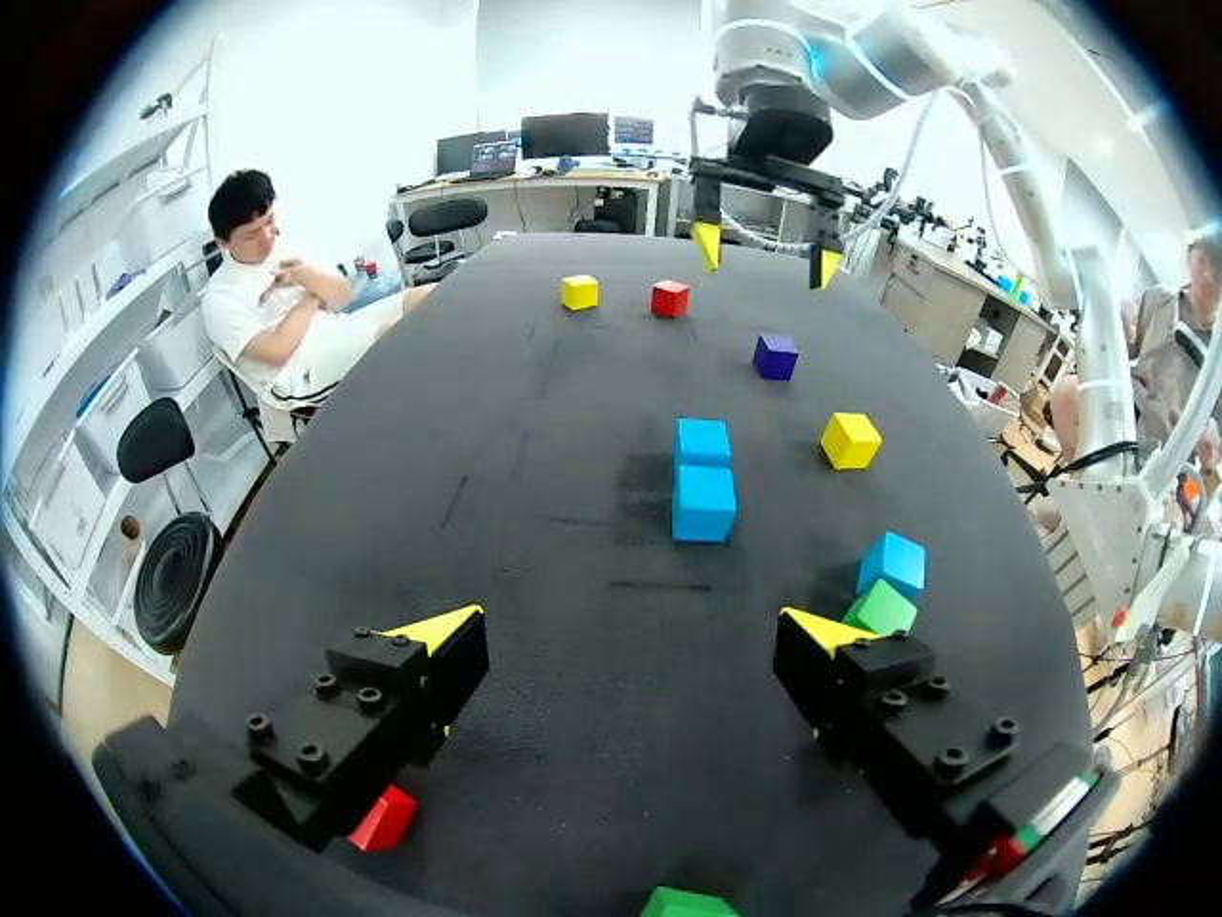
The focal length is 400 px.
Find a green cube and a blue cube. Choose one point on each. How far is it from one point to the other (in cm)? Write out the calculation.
Green cube: at (881, 610), depth ≈ 16.1 cm
Blue cube: at (701, 511), depth ≈ 20.3 cm
Gap across the image ≈ 9.9 cm
Depth gap = 20.3 - 16.1 = 4.2 cm
Distance = √(gap across the image² + depth gap²) = √(9.9² + 4.2²) = 10.8 cm
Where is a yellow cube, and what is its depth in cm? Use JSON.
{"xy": [850, 440], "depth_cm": 24.7}
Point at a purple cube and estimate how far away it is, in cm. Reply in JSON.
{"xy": [774, 348], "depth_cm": 32.0}
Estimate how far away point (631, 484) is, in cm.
24.9
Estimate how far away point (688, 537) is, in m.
0.220
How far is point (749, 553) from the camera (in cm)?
21.8
